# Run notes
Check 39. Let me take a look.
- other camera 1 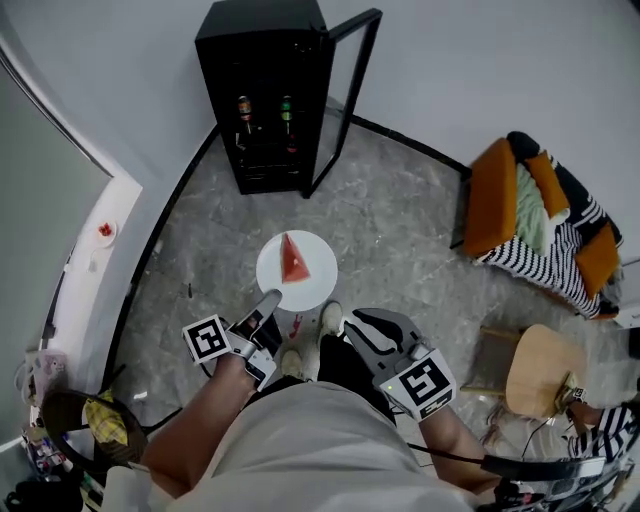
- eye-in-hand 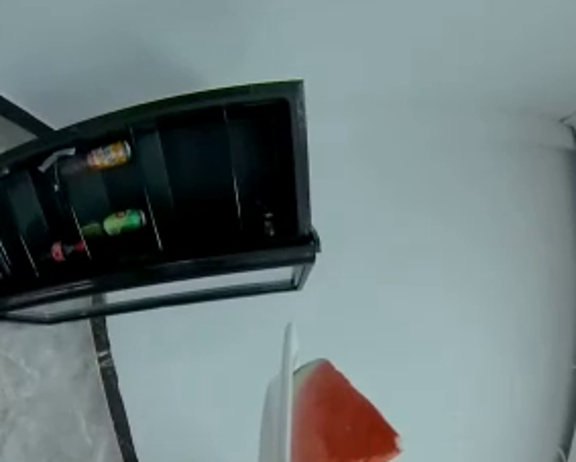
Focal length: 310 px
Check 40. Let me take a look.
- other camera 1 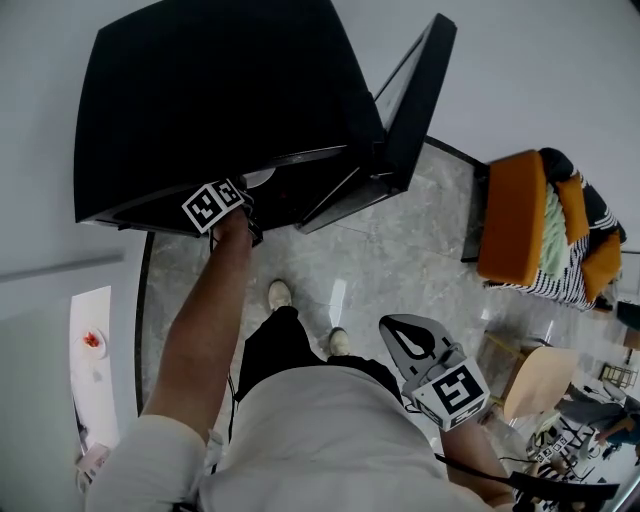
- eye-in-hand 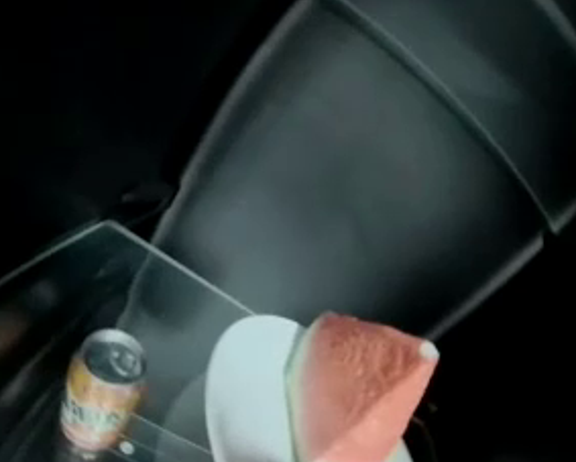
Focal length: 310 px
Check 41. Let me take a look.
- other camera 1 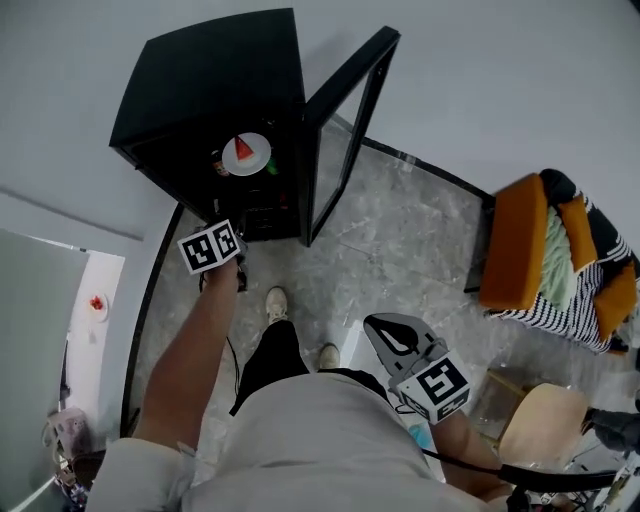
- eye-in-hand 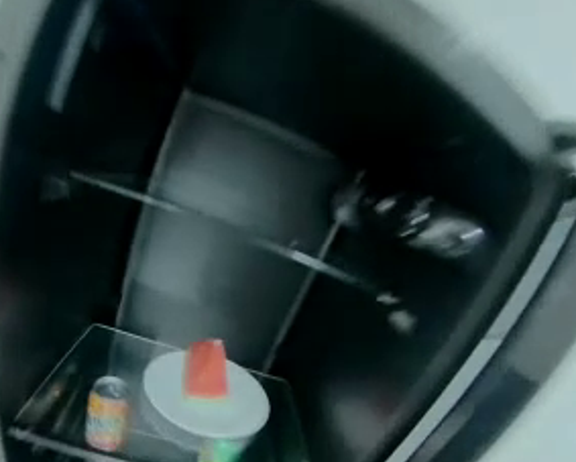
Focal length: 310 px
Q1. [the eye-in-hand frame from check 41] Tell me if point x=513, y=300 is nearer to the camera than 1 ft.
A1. Yes

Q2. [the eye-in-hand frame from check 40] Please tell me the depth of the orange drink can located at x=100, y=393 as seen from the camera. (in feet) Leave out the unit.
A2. 0.6

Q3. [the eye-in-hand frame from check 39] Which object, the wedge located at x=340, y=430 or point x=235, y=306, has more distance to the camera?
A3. point x=235, y=306

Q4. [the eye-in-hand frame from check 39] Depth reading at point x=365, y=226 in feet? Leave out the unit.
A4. 4.6

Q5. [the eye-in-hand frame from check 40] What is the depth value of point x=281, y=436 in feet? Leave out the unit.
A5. 0.4

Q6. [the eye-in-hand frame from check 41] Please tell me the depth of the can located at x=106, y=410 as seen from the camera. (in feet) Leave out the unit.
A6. 1.2

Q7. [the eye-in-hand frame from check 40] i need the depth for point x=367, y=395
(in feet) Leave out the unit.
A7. 0.4

